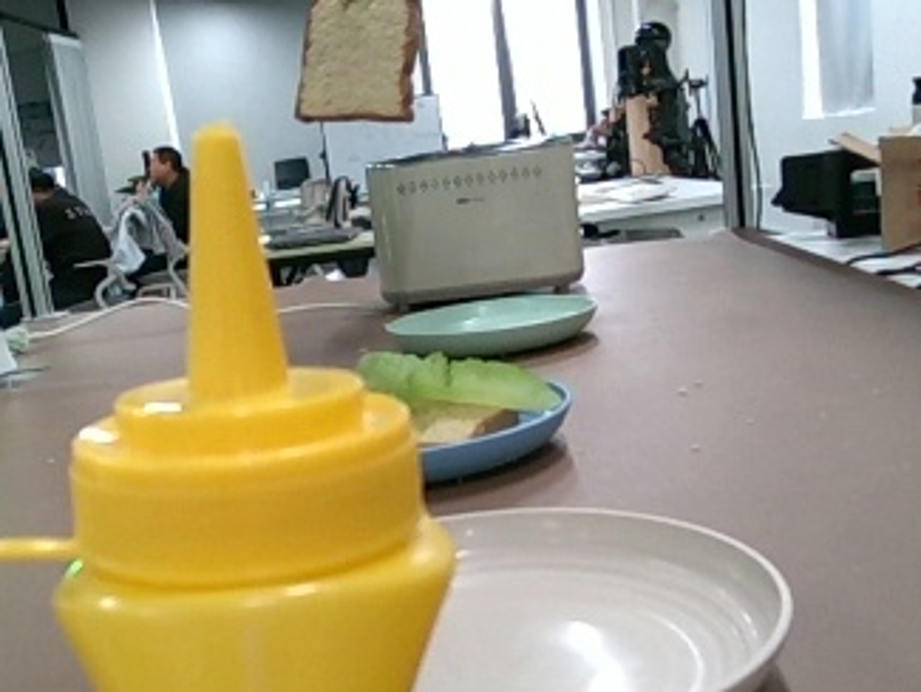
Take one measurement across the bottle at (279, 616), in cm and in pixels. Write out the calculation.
Actual size ≈ 3.6 cm
Edge pixels: (78, 564), (421, 654)
Size in the image = √((421 − 78)² + (654 − 564)²) = 355 px
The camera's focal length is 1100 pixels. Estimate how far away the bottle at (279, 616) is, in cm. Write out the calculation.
Distance from the camera = focal length × actual size ÷ size in the image = 1100 × 3.6 ÷ 355 = 11.2 cm
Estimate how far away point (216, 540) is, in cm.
10.4
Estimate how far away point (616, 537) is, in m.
0.442
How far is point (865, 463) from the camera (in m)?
0.552
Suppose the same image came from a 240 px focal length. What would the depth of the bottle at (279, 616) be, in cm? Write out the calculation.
Distance from the camera = focal length × actual size ÷ size in the image = 240 × 3.6 ÷ 355 = 2.4 cm
